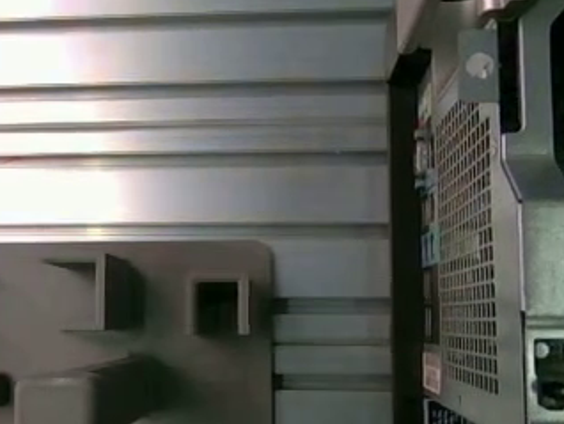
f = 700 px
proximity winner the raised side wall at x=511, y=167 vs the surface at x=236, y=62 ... the raised side wall at x=511, y=167
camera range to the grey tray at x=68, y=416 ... 224 mm
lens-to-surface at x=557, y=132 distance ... 362 mm
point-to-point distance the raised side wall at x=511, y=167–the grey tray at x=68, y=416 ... 162 mm
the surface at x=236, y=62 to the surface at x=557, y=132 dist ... 171 mm
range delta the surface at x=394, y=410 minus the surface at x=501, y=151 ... 121 mm
